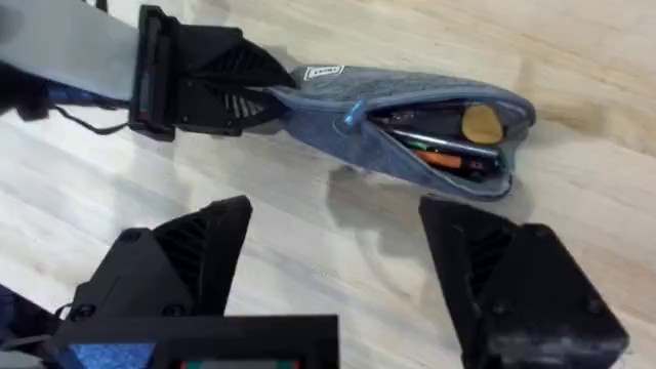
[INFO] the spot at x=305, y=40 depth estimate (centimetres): 39
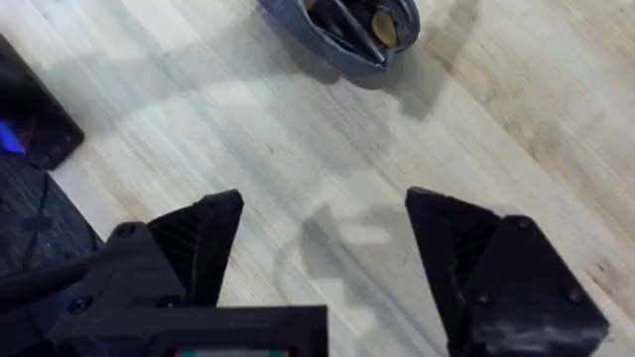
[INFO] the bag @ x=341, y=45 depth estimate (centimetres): 39
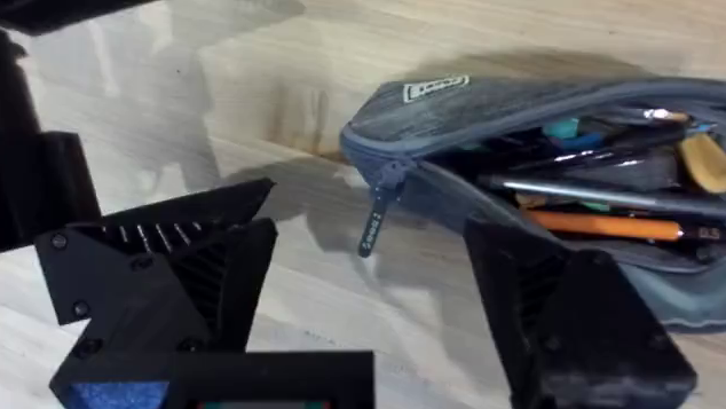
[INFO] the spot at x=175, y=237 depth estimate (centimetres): 19
